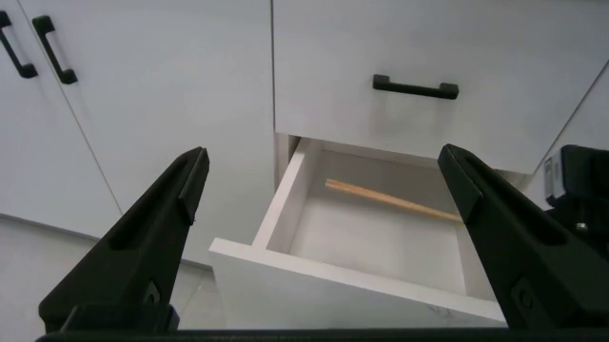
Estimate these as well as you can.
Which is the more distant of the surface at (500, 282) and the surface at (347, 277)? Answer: The surface at (347, 277)
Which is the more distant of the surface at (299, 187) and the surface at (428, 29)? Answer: The surface at (299, 187)
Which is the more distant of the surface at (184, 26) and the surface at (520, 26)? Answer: The surface at (184, 26)
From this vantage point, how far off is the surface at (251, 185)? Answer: Roughly 55.7 centimeters
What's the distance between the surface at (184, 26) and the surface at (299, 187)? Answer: Roughly 28.2 centimeters
